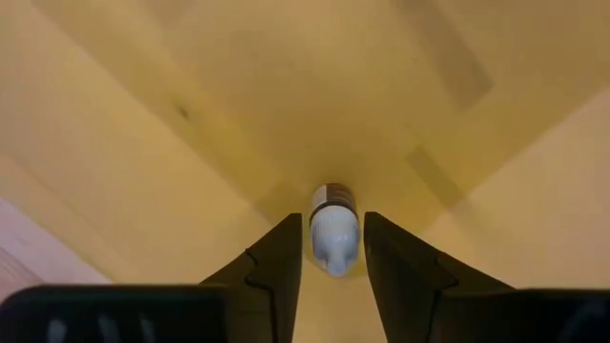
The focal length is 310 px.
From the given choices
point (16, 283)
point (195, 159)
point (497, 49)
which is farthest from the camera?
point (16, 283)

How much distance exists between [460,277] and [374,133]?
0.074m

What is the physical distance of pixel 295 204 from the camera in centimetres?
13.7

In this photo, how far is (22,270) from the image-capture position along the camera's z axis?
15.7cm

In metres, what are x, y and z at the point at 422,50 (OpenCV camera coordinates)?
(0.043, -0.047, 0.116)

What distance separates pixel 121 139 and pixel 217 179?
4.5 cm

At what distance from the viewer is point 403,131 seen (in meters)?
0.125

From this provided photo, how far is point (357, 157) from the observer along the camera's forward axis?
0.130 m

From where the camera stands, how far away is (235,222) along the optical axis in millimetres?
143

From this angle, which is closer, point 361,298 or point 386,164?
point 386,164

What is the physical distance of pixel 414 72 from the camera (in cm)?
11.8

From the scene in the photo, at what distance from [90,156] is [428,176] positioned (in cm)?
14.9

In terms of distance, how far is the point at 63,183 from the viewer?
0.463ft

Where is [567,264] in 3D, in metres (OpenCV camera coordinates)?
(0.119, 0.041, 0.140)

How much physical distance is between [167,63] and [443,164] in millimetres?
120

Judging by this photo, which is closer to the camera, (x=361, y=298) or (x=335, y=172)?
(x=335, y=172)

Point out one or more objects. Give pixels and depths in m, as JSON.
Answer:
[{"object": "tiny white-capped food coloring bottle", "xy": [334, 229], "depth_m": 0.102}]

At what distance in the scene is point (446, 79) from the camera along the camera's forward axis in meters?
0.118
